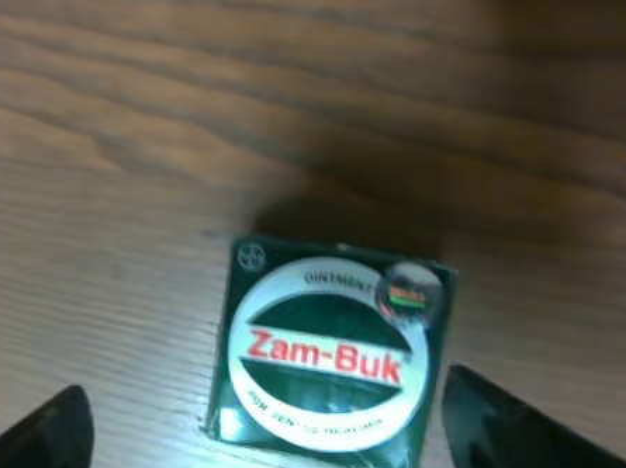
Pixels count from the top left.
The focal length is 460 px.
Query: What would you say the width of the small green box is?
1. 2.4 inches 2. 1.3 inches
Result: 1
